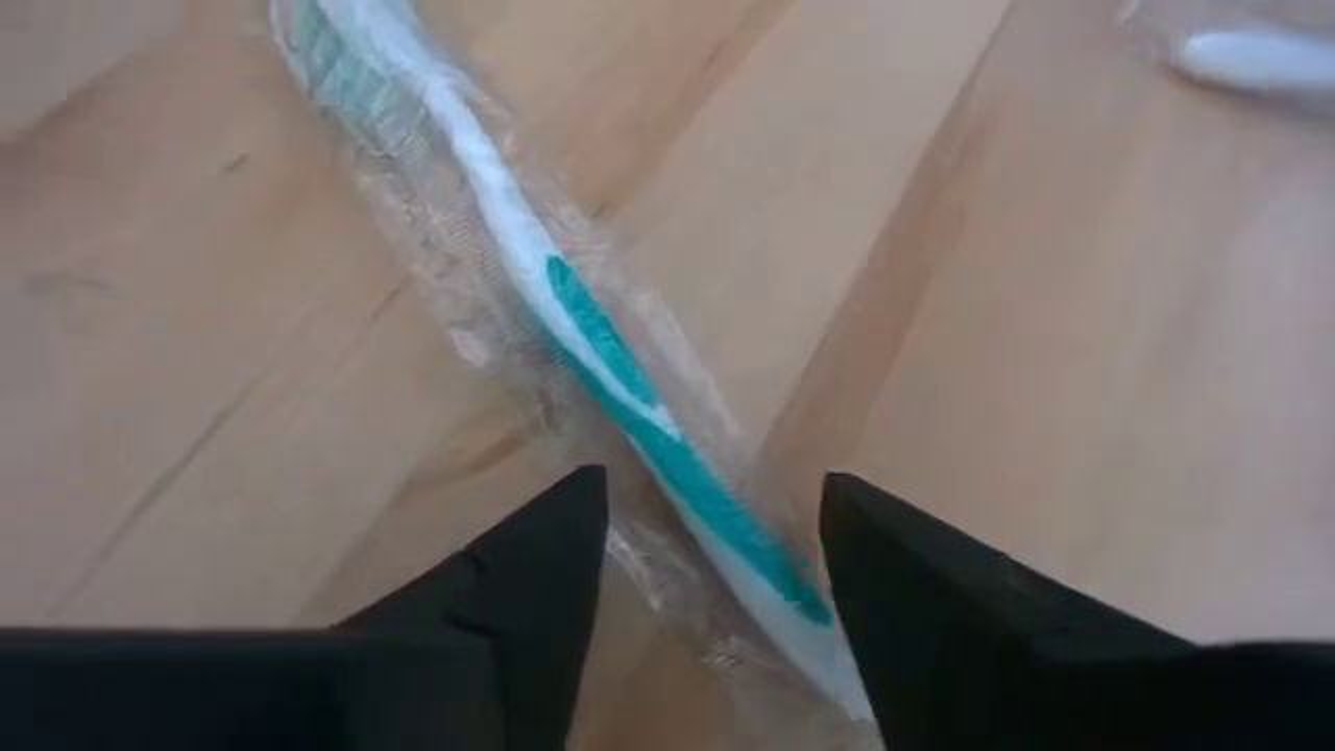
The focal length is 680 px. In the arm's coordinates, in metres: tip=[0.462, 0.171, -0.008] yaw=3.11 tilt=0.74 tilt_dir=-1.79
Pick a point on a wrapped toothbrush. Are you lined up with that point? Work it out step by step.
Wrapped toothbrush: pixel (608, 364)
Where the gripper would land, going straight down: (728, 495)
Offset right in the picture ≈ -0.021 m
Offset up in the picture ≈ 0.019 m
Picture right, in the arm's axes = (cos(yaw), sin(yaw)) = (cos(3.11), sin(3.11)) = (-1.000, 0.032)
Picture up, in the arm's axes = (-sin(yaw), cos(yaw)) = (-0.032, -1.000)
Move = offset right × picture right + offset up × picture up = -0.021 × (-1.000, 0.032) + 0.019 × (-0.032, -1.000) = (0.020, -0.020) m
New position = tip + move = (0.462, 0.171) + (0.020, -0.020) = (0.482, 0.151) m
Length of the move = √(0.020² + (-0.020)²) = 0.028 m
Lined up (within 0.02 m)? 0.028 ≥ 0.02, so no
